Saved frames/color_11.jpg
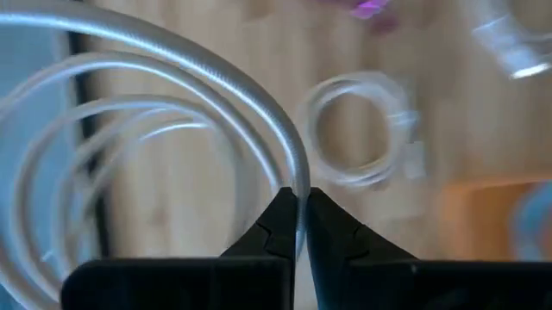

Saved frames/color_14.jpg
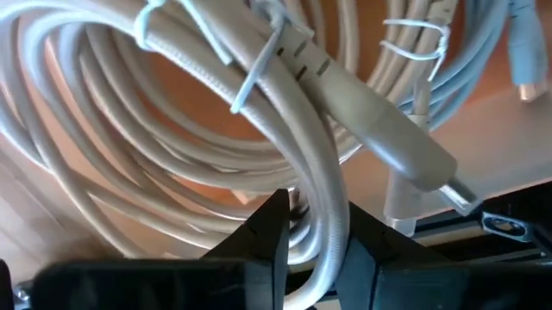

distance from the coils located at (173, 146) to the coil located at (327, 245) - 0.09 m
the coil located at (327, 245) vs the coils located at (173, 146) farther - the coils
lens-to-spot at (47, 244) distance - 0.24 m
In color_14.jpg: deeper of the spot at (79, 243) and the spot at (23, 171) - the spot at (79, 243)
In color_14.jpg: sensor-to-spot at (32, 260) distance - 0.25 m
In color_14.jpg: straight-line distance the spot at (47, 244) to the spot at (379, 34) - 0.30 m
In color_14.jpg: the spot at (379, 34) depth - 0.15 m
